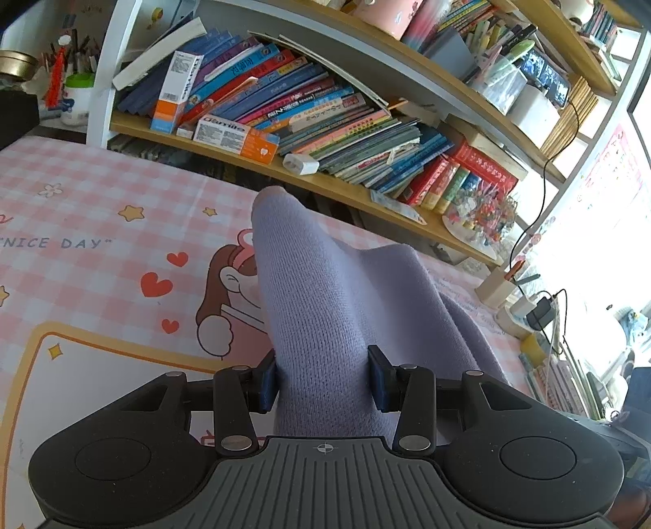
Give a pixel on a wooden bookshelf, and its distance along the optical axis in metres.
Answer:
(332, 189), 0.534 metres

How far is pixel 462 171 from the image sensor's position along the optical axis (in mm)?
649

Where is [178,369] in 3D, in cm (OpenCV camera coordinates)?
(-12.1, 7.2, 21.9)

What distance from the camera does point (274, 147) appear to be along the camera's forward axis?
1.546 feet

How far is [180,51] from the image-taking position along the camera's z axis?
1.108 feet

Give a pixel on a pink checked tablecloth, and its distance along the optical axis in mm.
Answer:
(101,228), 275 mm

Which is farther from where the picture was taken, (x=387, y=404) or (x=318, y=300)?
(x=318, y=300)

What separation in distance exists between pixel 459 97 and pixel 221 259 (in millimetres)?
531

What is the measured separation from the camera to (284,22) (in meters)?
0.474

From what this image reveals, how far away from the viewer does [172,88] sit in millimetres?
369

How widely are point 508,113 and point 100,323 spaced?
0.679m

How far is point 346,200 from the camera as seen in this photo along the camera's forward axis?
54.4 centimetres

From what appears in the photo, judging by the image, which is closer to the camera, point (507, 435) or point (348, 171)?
point (507, 435)

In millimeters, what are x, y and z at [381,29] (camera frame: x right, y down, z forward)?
(81, -372, 332)

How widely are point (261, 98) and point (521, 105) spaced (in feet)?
1.569

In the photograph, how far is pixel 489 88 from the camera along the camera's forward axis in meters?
0.380

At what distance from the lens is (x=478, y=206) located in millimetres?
604

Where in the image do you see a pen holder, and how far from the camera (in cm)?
(498,285), 55.1 cm

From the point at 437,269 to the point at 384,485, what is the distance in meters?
0.575

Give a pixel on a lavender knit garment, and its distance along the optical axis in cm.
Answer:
(325,309), 13.3 cm
